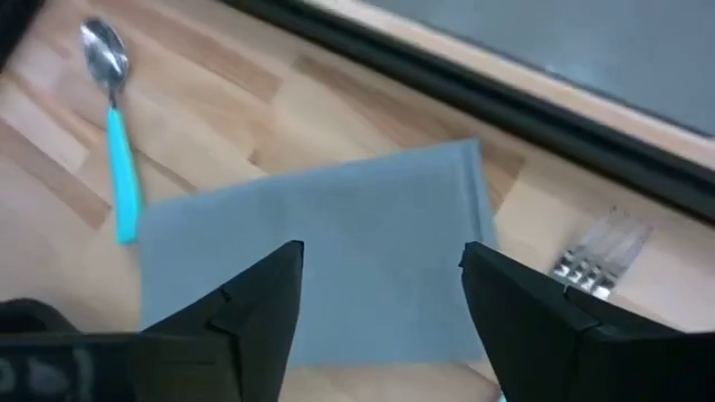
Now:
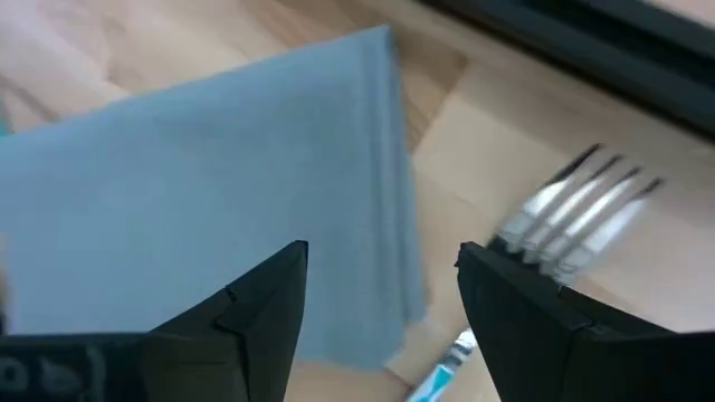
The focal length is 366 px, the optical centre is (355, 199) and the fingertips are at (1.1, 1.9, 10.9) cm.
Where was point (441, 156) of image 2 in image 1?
[513, 218]
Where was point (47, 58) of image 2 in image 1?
[196, 147]
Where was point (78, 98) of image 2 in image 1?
[220, 177]
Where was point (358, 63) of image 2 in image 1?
[455, 160]
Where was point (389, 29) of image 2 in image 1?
[478, 141]
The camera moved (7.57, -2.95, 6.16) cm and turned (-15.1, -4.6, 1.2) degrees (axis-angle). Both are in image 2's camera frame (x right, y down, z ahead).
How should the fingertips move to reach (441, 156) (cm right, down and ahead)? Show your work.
Match in image 1: (513, 218)
Lens distortion: small
Corrected for the turn = (513, 218) rotated by (15.1, 4.6, -1.2) degrees = (553, 115)
Parallax in x = 553 - 441 = 112 px
Pixels from centre = 553 - 355 = 198 px
Depth = (focal length · move right - pixels from centre · move ahead) / parallax = (366 · 7.57 - 198 · 6.16) / 112 = (2770.62 - 1219.68) / 112 = 1550.94 / 112 = 13.8 cm
Right of the camera = (x - centre x) · depth / focal length = (441 - 355) · 13.8 / 366 = 3.2 cm
Down from the camera = (y - centre y) · depth / focal length = (156 - 199) · 13.8 / 366 = -1.6 cm
From the fingertips = (right, down, depth) - fingertips = (3.2, -1.6, 13.8) - (1.1, 1.9, 10.9) = (2.1, -3.5, 2.9) cm
Is that point where the fingertips would close? no
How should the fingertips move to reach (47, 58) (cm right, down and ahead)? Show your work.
Match in image 1: (196, 147)
Lens distortion: small
Corrected for the turn = (196, 147) rotated by (15.1, 4.6, -1.2) degrees = (218, 49)
Parallax in x = 218 - 47 = 171 px
Pixels from centre = 218 - 355 = -137 px
Depth = (focal length · move right - pixels from centre · move ahead) / parallax = (366 · 7.57 - (-137) · 6.16) / 171 = (2770.62 - (-843.92)) / 171 = 3614.54 / 171 = 21.1 cm
Right of the camera ≈ -18.0 cm
Down from the camera ≈ -8.2 cm
From the fingertips = (right, down, depth) - fingertips = (-18.0, -8.2, 21.1) - (1.1, 1.9, 10.9) = (-19.1, -10.1, 10.2) cm
Is that point where the fingertips would close? no
